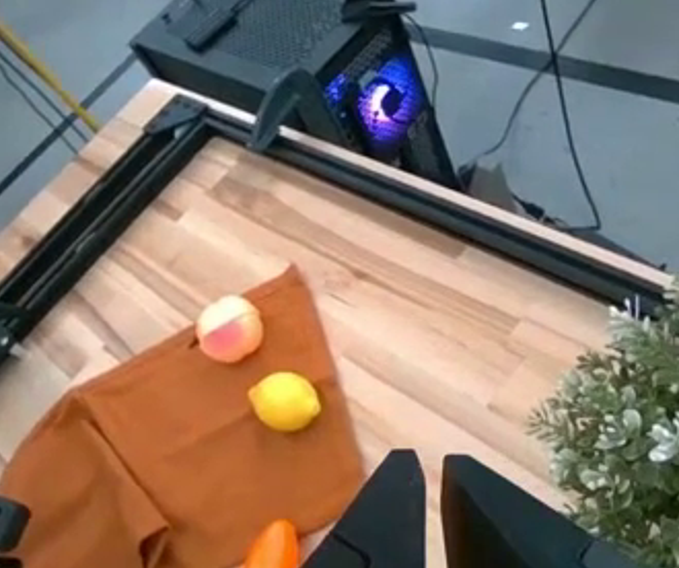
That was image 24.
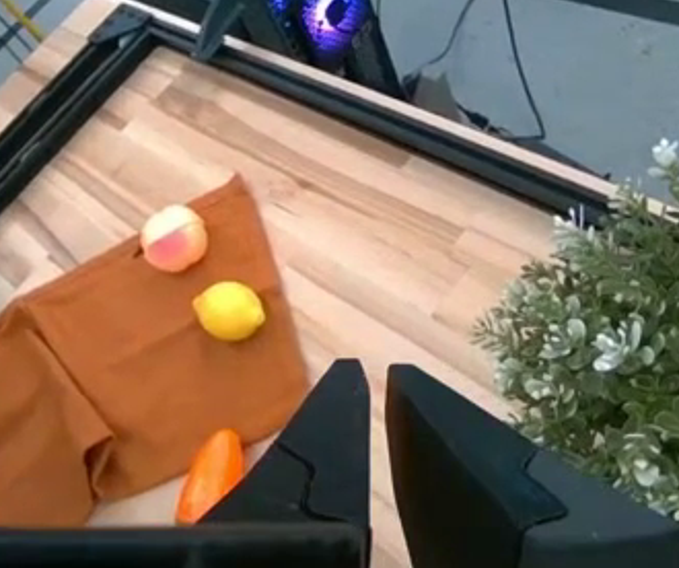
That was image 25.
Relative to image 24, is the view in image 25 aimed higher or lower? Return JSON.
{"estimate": "lower"}
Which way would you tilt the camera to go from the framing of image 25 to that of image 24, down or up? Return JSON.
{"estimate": "up"}
